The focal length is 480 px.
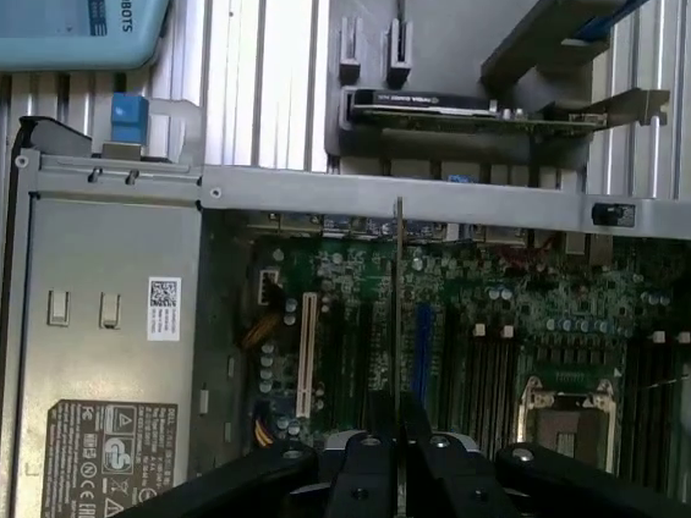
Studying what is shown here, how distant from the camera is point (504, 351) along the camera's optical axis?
13.83 inches

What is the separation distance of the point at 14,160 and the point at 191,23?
0.22 meters

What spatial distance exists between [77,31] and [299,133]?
162mm

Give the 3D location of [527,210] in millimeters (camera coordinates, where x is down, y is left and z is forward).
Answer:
(-20, -77, 201)

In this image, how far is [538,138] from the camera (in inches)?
14.54

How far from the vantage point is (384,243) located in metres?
0.35

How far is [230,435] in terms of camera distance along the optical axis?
0.30 m

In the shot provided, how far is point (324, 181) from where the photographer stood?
19.6 centimetres

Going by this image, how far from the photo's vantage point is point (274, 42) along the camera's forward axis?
0.37m

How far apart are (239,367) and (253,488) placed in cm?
23.3

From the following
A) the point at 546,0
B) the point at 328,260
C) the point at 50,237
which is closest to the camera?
the point at 50,237

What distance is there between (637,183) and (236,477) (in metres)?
0.41

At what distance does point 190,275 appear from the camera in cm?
19.7

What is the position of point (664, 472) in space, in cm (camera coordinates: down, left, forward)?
(16.4, -24.5, 35.9)

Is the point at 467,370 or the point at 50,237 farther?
the point at 467,370

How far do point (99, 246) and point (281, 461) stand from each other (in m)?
0.14

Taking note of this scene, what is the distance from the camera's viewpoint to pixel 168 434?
7.74 inches

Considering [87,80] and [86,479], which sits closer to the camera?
[86,479]

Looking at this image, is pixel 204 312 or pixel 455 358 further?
pixel 455 358

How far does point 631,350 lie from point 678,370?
4.2 cm

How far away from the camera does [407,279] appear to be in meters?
0.35

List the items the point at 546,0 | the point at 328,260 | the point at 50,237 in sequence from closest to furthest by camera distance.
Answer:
the point at 50,237 → the point at 546,0 → the point at 328,260

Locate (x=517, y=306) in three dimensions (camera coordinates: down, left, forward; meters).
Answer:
(0.035, -0.129, 0.355)
